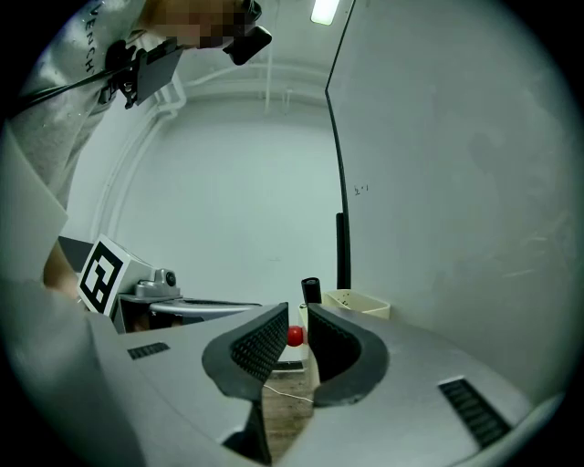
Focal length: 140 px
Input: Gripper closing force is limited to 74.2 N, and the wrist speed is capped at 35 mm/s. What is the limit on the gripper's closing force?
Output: 74.2 N
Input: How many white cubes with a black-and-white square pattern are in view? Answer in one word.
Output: One
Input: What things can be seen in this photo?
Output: There are dark gripper jaws, a small red round object, a patterned cube, a cream-coloured bin, a dark upright cylinder, pipes, a ceiling light and part of a person.
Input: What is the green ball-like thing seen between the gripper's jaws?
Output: The small round thing seen between the jaws is red, not green.
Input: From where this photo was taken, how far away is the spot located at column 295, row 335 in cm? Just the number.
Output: 16.5
